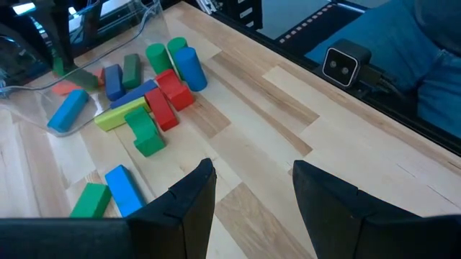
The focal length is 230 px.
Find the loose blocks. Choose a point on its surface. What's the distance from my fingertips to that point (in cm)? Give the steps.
Where the fingertips would meet: pixel (254, 172), depth ≈ 11.0 cm
Loose blocks: pixel (155, 97), depth ≈ 34.7 cm
Forward = object depth - fingertip depth = 34.7 - 11.0 = 23.7 cm
Right of the fingertips ≈ -12.6 cm
Down from the fingertips ≈ -7.0 cm
Straight-line distance = √(forward² + right² + down²) = √(23.7² + (-12.6)² + (-7.0)²) = 27.7 cm
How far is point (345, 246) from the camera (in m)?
0.066
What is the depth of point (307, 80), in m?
0.335
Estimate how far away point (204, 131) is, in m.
0.314
